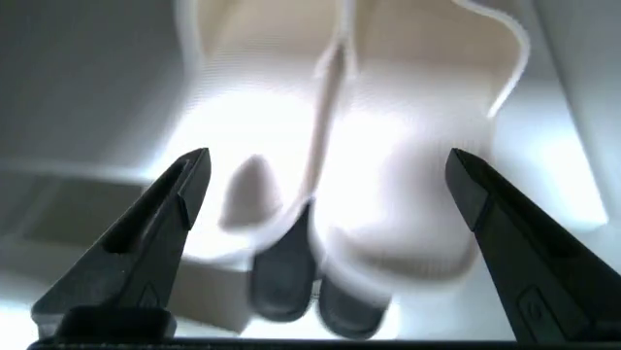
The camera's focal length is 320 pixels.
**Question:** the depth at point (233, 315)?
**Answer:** 0.350 metres

